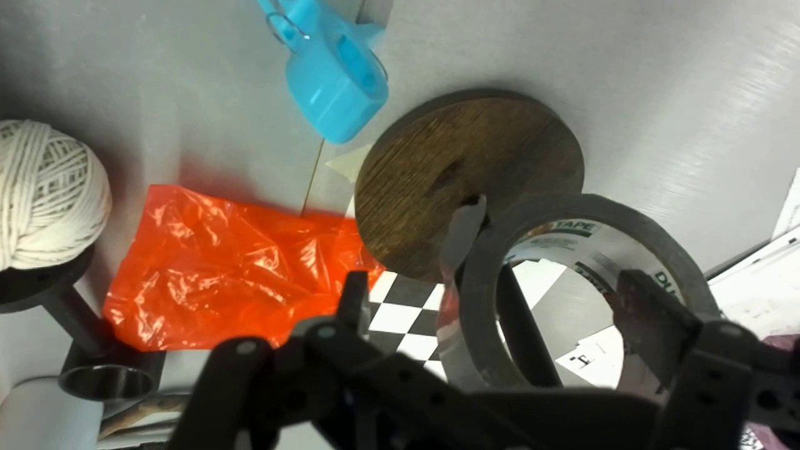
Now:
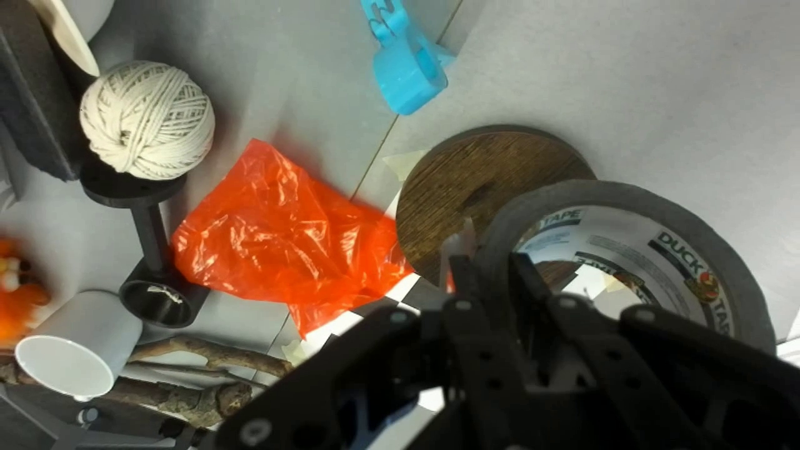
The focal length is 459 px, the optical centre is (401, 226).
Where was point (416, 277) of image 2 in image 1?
[393, 274]
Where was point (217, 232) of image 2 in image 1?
[153, 293]
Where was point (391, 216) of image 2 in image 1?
[351, 216]
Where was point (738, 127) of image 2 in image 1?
[712, 40]
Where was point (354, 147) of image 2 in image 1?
[288, 159]
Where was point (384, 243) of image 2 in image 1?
[350, 246]
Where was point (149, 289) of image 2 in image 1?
[94, 368]
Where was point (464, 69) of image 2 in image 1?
[397, 41]
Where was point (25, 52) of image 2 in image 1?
out of view
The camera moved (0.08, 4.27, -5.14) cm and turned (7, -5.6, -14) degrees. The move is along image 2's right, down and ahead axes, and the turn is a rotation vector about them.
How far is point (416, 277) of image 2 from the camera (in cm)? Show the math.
In image 1: (393, 274)
Lens distortion: small
Corrected for the turn = (393, 274) rotated by (-7, 5.6, 14) degrees = (419, 333)
Shift in y = 333 − 277 = 56 px
Pixels from centre = 333 − 226 = 107 px
Depth = (focal length × move down − pixels from centre × move ahead) / shift = (459 × 4.27 − 107 × (-5.14)) / 56 = (1959.93 − (-549.98)) / 56 = 2509.91 / 56 = 44.8 cm
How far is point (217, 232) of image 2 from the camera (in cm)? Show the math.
In image 1: (153, 293)
Lens distortion: small
Corrected for the turn = (153, 293) rotated by (-7, 5.6, 14) degrees = (189, 291)
Shift in y = 291 − 232 = 59 px
Pixels from centre = 291 − 226 = 65 px
Depth = (focal length × move down − pixels from centre × move ahead) / shift = (459 × 4.27 − 65 × (-5.14)) / 59 = (1959.93 − (-334.1)) / 59 = 2294.03 / 59 = 38.9 cm
